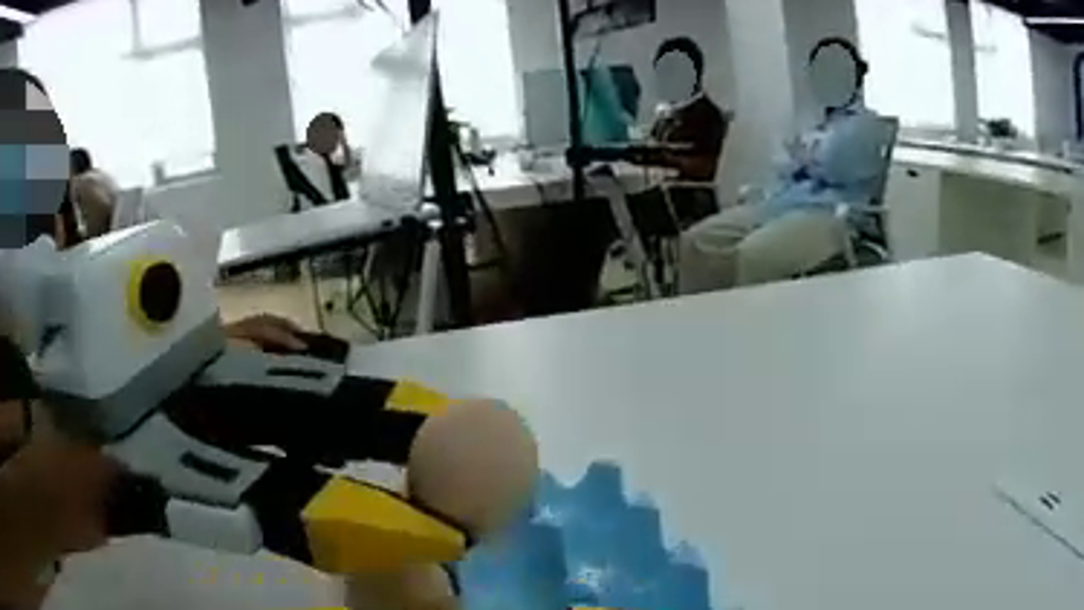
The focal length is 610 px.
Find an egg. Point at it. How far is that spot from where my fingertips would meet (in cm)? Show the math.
Where the fingertips would meet: at (510, 574), depth ≈ 12.8 cm
Egg: at (478, 449), depth ≈ 18.6 cm
Ahead = object depth - fingertip depth = 18.6 - 12.8 = 5.8 cm
Right of the fingertips ≈ -0.6 cm
Down from the fingertips ≈ -1.7 cm
Straight-line distance = √(ahead² + right² + down²) = √(5.8² + (-0.6)² + (-1.7)²) = 6.1 cm
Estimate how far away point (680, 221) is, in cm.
232.6
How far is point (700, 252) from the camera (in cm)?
190.6
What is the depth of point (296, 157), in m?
2.307
